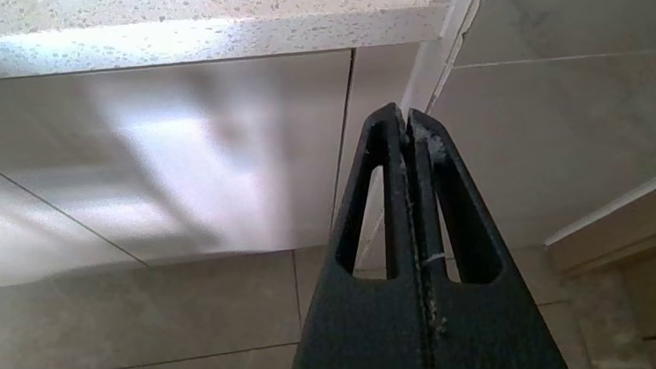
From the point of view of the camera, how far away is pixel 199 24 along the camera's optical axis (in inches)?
12.39

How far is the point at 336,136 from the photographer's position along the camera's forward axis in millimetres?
569

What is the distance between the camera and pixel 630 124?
546 mm

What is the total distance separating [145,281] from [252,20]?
3.517 ft

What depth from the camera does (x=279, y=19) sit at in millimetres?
320

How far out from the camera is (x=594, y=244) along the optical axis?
104.0 centimetres

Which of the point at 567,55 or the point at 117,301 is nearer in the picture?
the point at 567,55

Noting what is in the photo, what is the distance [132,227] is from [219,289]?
17.55 inches

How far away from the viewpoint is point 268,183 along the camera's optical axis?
0.710 m

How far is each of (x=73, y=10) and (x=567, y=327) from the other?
4.067 feet

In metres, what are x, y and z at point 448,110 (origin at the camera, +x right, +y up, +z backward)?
(0.106, 0.065, -0.451)

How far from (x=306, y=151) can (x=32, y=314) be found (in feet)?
3.165

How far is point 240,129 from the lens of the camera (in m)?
0.522

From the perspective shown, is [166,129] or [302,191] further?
[302,191]

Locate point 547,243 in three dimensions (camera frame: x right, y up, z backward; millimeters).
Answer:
(542, -147, -1265)

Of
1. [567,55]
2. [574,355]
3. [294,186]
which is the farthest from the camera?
[574,355]

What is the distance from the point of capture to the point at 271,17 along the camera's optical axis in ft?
1.044

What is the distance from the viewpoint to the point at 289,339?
4.050 ft

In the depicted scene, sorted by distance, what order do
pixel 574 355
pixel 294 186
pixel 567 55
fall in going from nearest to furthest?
pixel 567 55
pixel 294 186
pixel 574 355

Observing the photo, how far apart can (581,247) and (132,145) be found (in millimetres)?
948

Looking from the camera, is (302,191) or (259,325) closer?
(302,191)

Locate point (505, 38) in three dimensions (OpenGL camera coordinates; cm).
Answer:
(12.1, 10.0, -34.4)

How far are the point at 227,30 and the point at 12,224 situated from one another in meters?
0.602
